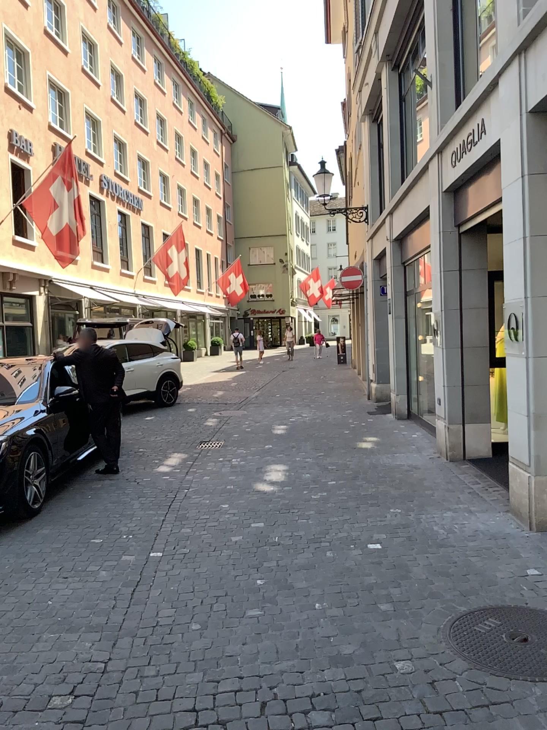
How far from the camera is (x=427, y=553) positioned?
422 centimetres

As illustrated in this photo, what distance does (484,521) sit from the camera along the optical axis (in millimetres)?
4785

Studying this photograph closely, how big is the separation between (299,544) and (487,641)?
5.75 feet

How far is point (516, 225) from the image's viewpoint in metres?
4.61

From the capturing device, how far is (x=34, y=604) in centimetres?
373

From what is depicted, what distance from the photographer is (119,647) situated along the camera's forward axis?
3.19 meters

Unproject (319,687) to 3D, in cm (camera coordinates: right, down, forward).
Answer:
(20, 146, 274)

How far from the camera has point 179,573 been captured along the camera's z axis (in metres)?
4.15

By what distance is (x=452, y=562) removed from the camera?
13.3ft

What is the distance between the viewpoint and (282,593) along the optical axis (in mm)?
3725

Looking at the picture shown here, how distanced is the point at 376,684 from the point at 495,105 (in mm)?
4415

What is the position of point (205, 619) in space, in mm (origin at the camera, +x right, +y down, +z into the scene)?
(-394, 1450, 3455)

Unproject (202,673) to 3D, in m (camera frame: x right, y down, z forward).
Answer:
(-0.35, 1.48, 2.91)

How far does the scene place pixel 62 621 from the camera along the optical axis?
349 centimetres
